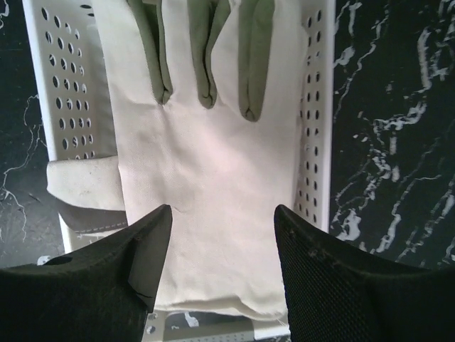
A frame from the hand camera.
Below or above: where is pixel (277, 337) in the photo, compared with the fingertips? below
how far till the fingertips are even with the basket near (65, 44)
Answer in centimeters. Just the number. 13.1
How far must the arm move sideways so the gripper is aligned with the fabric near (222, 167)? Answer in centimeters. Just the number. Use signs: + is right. -0.2
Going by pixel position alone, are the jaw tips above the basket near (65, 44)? no
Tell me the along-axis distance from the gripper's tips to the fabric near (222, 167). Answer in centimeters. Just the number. 6.5
